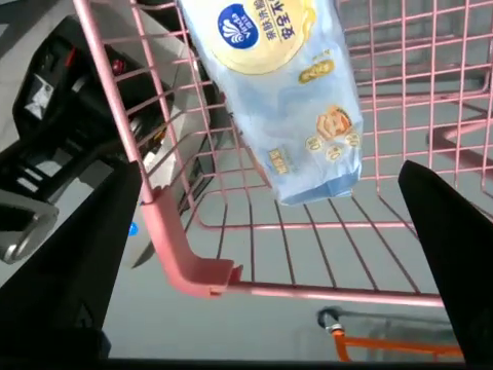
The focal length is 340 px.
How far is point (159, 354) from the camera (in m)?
1.477
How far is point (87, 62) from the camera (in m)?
0.710
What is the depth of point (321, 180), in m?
0.225
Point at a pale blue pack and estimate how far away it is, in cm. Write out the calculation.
Pixel: (273, 93)
Opposite edges: (227, 107), (352, 74)
Size in the image = sqrt((352 - 227)^2 + (107 - 74)^2) = 129 px
Actual size: about 7.9 cm
Distance from the camera = focal length * actual size / size in the image = 340 * 7.9 / 129 = 20.8 cm
